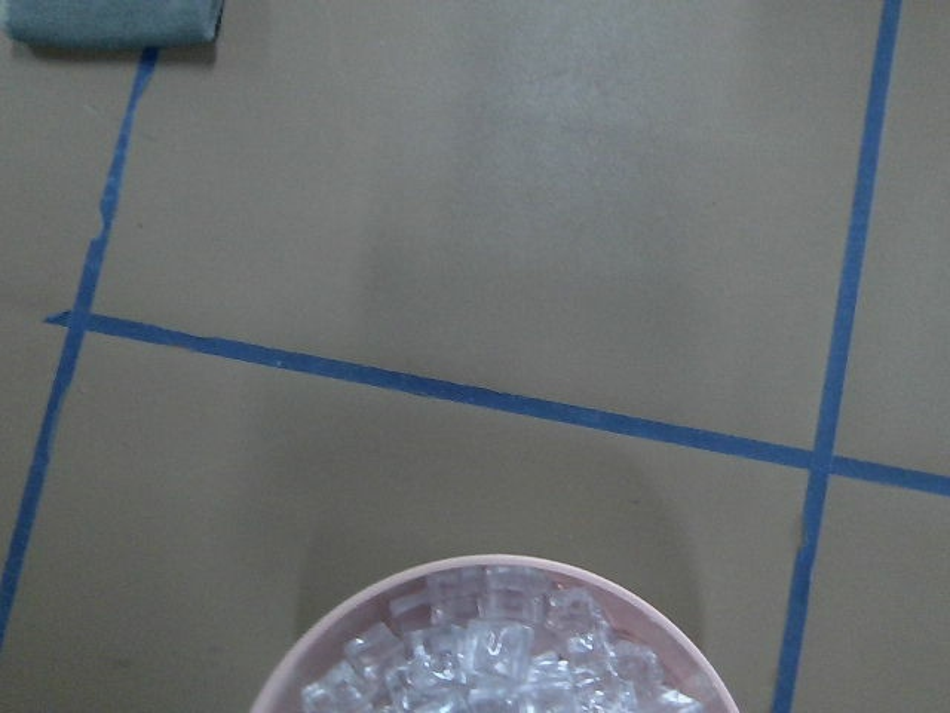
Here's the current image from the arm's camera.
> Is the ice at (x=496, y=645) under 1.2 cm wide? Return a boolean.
False
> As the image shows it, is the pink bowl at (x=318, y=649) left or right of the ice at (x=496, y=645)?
left
